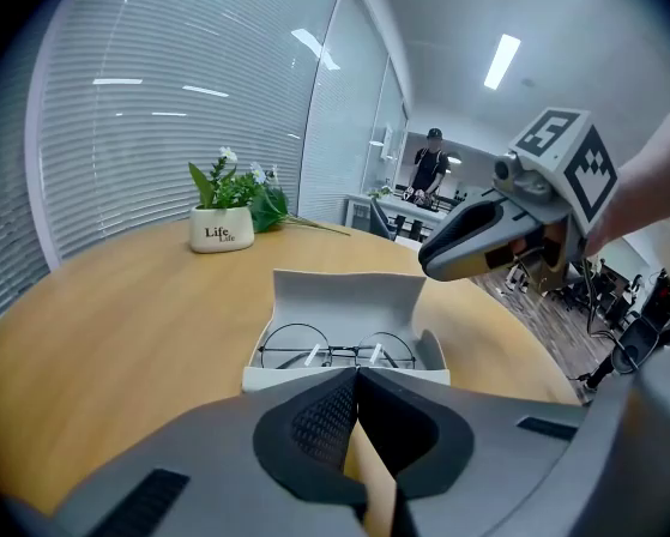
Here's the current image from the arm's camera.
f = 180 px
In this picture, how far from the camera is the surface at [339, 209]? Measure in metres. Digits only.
1.651
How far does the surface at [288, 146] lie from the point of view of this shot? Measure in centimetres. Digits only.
87.1
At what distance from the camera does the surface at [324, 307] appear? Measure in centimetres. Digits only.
19.2
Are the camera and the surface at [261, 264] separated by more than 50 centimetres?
No.
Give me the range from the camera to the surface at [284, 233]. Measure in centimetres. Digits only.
45.6
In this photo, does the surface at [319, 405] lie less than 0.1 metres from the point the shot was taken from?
Yes.
